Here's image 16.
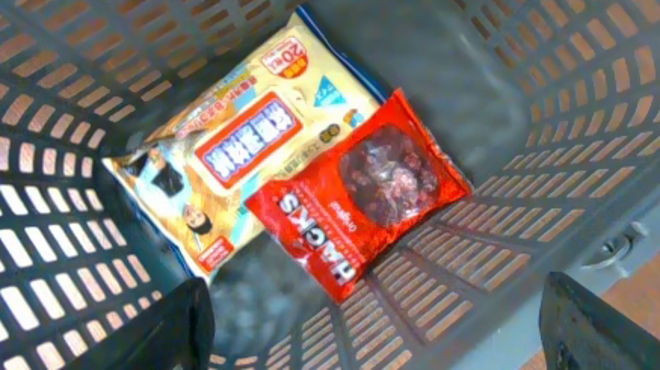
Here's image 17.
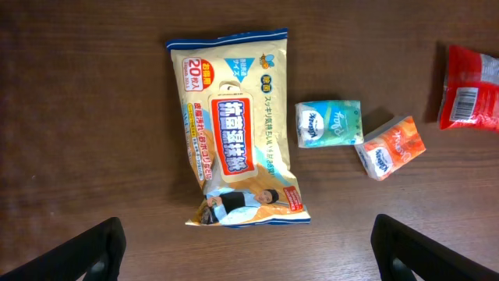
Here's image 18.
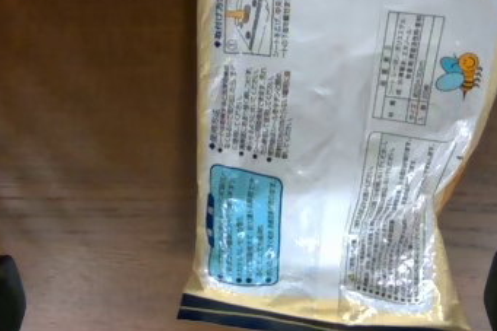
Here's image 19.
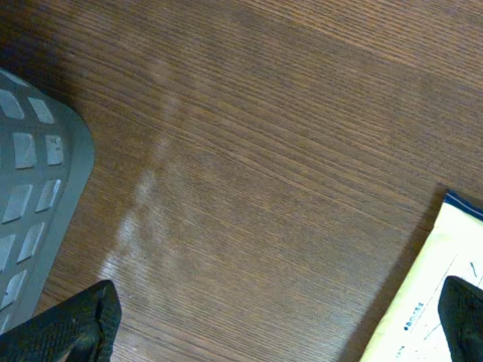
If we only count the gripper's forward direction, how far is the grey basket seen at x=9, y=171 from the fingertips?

8.0 cm from the fingertips.

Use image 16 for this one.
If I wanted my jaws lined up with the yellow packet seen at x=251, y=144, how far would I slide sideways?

My estimate is 10.7 cm left.

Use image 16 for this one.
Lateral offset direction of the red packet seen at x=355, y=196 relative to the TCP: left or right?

Confirmed: left.

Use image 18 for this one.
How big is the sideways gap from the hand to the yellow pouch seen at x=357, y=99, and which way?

Something like 3.9 cm right.

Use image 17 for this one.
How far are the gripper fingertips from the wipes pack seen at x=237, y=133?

approx 19.1 cm

